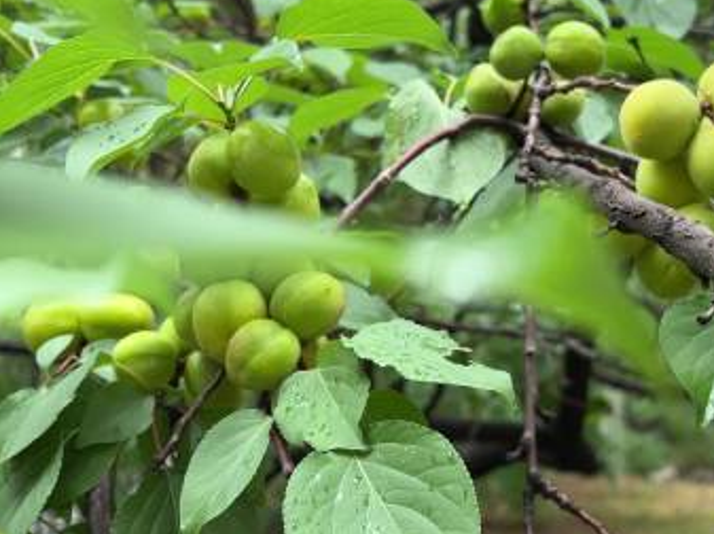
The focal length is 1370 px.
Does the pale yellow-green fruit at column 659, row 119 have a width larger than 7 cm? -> no
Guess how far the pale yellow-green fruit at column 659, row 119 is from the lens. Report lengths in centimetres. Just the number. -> 59.6
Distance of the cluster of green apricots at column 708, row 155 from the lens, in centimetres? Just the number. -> 59.1
